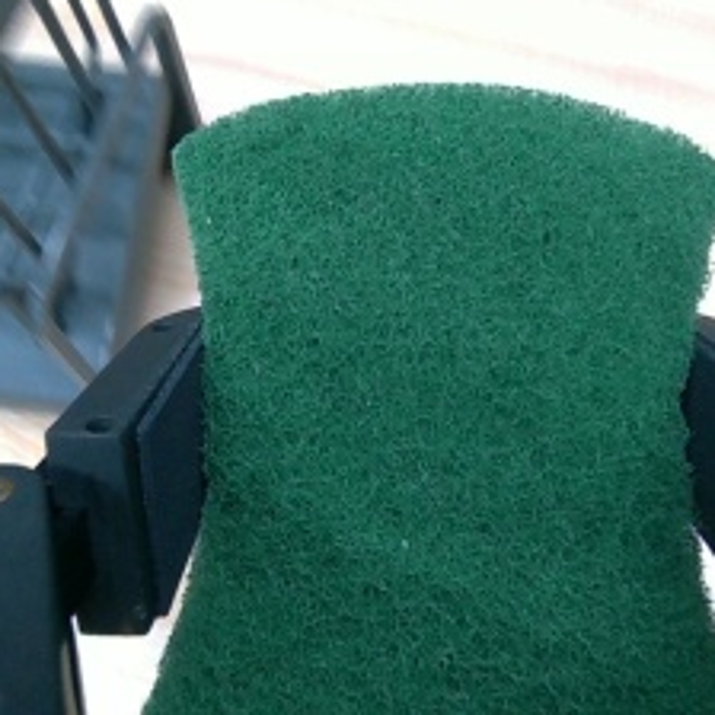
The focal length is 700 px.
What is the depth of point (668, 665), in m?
0.078
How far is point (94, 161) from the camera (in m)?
0.151
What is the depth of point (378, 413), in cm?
8.2
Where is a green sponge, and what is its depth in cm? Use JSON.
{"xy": [451, 228], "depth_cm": 8.4}
